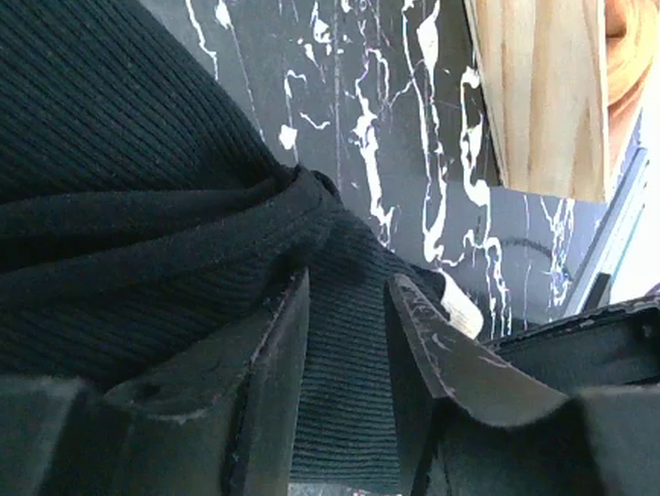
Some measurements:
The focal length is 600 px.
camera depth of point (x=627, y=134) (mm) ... 278
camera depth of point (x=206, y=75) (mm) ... 115
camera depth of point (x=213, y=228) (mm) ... 109
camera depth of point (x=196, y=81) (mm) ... 112
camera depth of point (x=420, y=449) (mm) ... 92
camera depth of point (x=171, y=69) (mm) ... 107
